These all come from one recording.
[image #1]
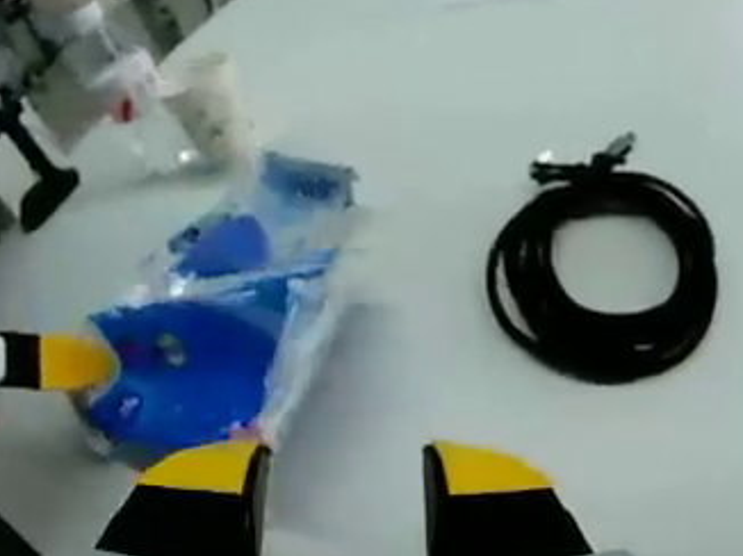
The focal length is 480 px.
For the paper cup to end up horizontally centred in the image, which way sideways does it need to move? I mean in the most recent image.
Right.
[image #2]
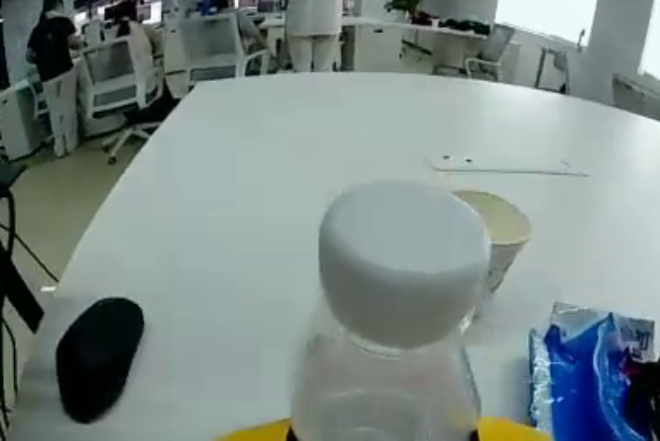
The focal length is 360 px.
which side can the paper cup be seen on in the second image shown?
Right.
